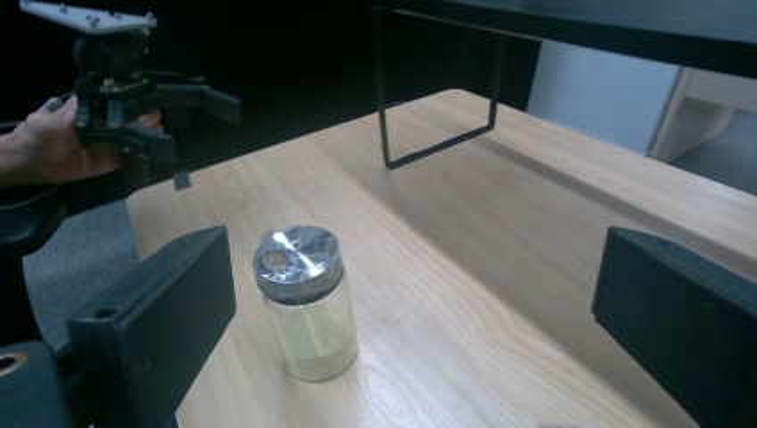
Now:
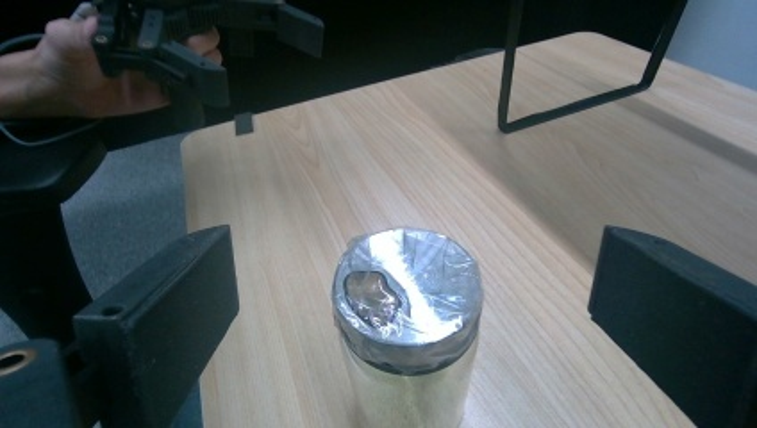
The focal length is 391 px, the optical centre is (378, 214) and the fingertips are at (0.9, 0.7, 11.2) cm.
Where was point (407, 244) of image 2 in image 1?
[295, 232]
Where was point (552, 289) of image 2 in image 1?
[419, 271]
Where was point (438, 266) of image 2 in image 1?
[314, 241]
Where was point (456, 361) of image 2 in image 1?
[330, 293]
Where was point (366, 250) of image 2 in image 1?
[272, 239]
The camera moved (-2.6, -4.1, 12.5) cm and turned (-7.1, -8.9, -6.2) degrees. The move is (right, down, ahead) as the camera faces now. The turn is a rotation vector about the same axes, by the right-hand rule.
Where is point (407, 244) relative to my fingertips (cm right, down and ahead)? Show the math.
Match in image 1: (295, 232)
Lens distortion: small
Without the rotation = (295, 232) rotated by (7.1, 8.9, 6.2) degrees = (358, 178)
Parallax in y = 178 - 244 = -66 px
Pixels from centre = 178 - 214 = -36 px
Depth = (focal length · move down - pixels from centre · move ahead) / parallax = (391 · (-4.1) - (-36) · 12.5) / (-66) = (-1603.1 - (-450)) / (-66) = -1153.1 / (-66) = 17.5 cm
Right of the camera = (x - centre x) · depth / focal length = (407 - 378) · 17.5 / 391 = 1.3 cm
Down from the camera = (y - centre y) · depth / focal length = (244 - 214) · 17.5 / 391 = 1.3 cm
Offset = (right, down, depth) - fingertips = (1.3, 1.3, 17.5) - (0.9, 0.7, 11.2) = (0.4, 0.6, 6.3) cm
If I closed now, would that point be between the fingertips? no
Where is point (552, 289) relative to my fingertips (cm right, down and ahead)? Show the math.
Match in image 1: (419, 271)
Lens distortion: small
Without the rotation = (419, 271) rotated by (7.1, 8.9, 6.2) degrees = (477, 231)
Parallax in x = 477 - 552 = -75 px
Pixels from centre = 477 - 378 = 99 px
Depth = (focal length · move right - pixels from centre · move ahead) / parallax = (391 · (-2.6) - 99 · 12.5) / (-75) = (-1016.6 - 1237.5) / (-75) = -2254.1 / (-75) = 30.1 cm
Right of the camera = (x - centre x) · depth / focal length = (552 - 378) · 30.1 / 391 = 13.4 cm
Down from the camera = (y - centre y) · depth / focal length = (289 - 214) · 30.1 / 391 = 5.8 cm
Offset = (right, down, depth) - fingertips = (13.4, 5.8, 30.1) - (0.9, 0.7, 11.2) = (12.5, 5.1, 18.9) cm
If I closed now, would that point be between the fingertips? no
